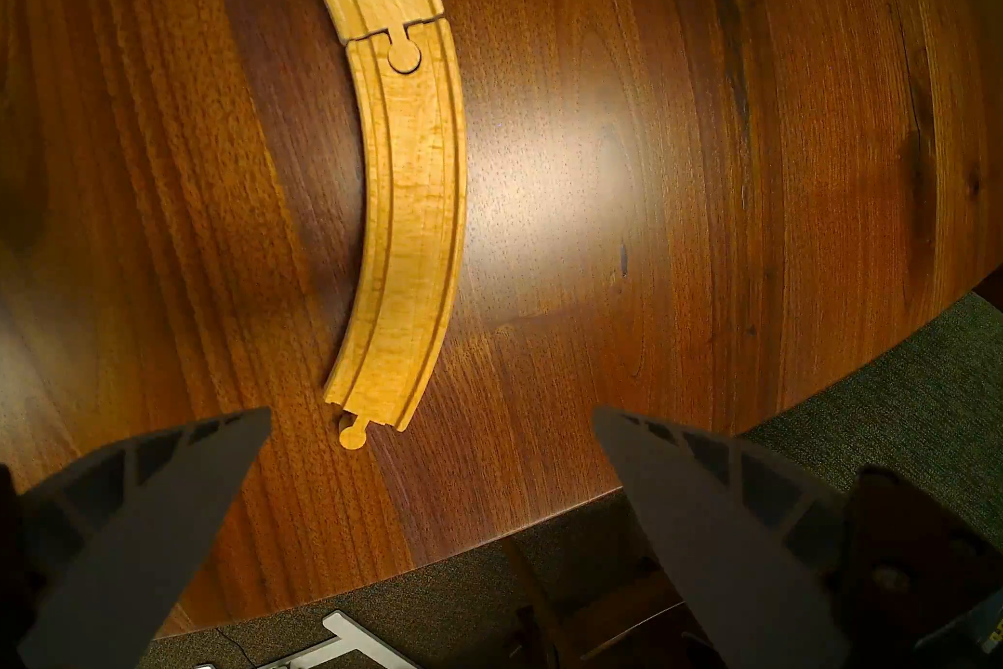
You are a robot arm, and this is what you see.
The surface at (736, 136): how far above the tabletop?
about 0.0in
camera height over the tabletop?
about 7.7in
